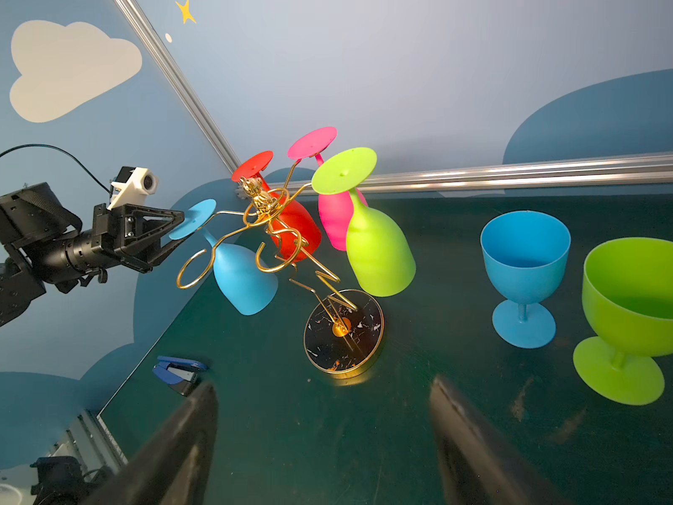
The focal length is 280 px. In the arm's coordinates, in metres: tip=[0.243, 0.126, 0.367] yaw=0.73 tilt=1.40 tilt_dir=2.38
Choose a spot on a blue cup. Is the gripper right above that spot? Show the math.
Blue cup: pixel (523, 239)
Where the gripper would land: below the image
Gap right in the image ≈ 0.190 m
Gap up in the image ≈ 0.230 m
Image right, in the arm's axes = (cos(yaw), sin(yaw)) = (cos(0.73), sin(0.73)) = (0.745, 0.667)
Image up, in the arm's axes = (-sin(yaw), cos(yaw)) = (-0.667, 0.745)
Move = gap right * image right + gap up * image up = 0.190 * (0.745, 0.667) + 0.230 * (-0.667, 0.745) = (-0.012, 0.298) m
Goal = tip + move = (0.243, 0.126) + (-0.012, 0.298) = (0.231, 0.424) m
Length of the move = sqrt((-0.012)^2 + 0.298^2) = 0.298 m
Lined up (within 0.02 m)? 0.298 >= 0.02, so no
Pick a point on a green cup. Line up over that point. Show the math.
Green cup: pixel (650, 290)
Where the gripper would land: below the image
Gap right in the image ≈ 0.257 m
Gap up in the image ≈ 0.140 m
Image right, in the arm's axes = (cos(yaw), sin(yaw)) = (cos(0.73), sin(0.73)) = (0.745, 0.667)
Image up, in the arm's axes = (-sin(yaw), cos(yaw)) = (-0.667, 0.745)
Move = gap right * image right + gap up * image up = 0.257 * (0.745, 0.667) + 0.140 * (-0.667, 0.745) = (0.098, 0.276) m
Goal = tip + move = (0.243, 0.126) + (0.098, 0.276) = (0.341, 0.402) m
Length of the move = sqrt(0.098^2 + 0.276^2) = 0.293 m
Lined up already (within 0.02 m)? 0.293 >= 0.02, so no
